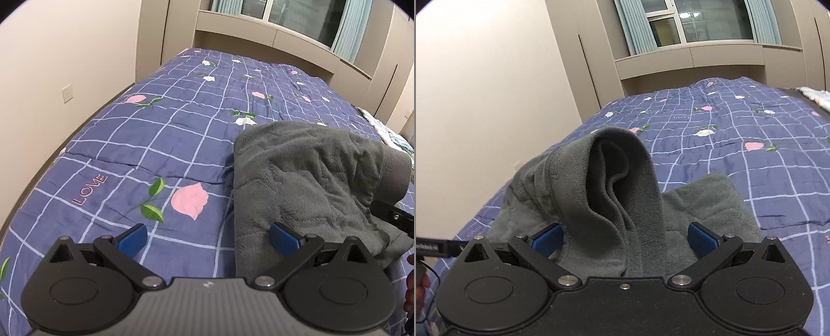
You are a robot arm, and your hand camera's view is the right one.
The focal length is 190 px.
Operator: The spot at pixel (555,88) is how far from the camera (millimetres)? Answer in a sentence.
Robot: The camera is separated from the spot at pixel (555,88) by 1641 mm.
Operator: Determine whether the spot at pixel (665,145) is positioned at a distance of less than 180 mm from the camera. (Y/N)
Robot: N
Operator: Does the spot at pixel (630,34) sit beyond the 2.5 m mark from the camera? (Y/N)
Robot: N
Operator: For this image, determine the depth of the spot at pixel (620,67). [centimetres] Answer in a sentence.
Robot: Looking through the camera, the spot at pixel (620,67) is about 162.2 cm away.
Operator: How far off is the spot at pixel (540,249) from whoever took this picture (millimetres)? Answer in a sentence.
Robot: Measured from the camera, the spot at pixel (540,249) is 98 mm away.
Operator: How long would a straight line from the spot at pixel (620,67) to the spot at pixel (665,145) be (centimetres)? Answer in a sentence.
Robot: The 3D distance between the spot at pixel (620,67) and the spot at pixel (665,145) comes to 154.2 cm.
